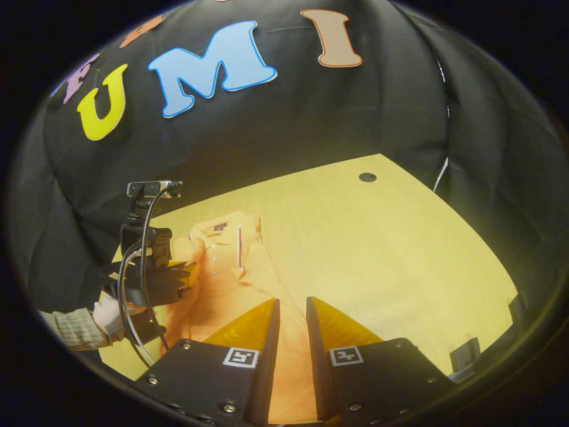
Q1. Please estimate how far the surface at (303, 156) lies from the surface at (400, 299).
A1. about 521mm

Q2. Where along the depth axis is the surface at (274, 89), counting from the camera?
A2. about 407mm

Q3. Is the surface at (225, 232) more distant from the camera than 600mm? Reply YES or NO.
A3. NO

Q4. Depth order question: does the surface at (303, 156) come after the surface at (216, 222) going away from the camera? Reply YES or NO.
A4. YES

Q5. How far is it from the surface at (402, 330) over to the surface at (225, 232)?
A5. about 434mm

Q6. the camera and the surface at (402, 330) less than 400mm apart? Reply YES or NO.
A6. YES

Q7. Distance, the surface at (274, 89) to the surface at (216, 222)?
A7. about 444mm

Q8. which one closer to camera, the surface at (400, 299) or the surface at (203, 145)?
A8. the surface at (400, 299)

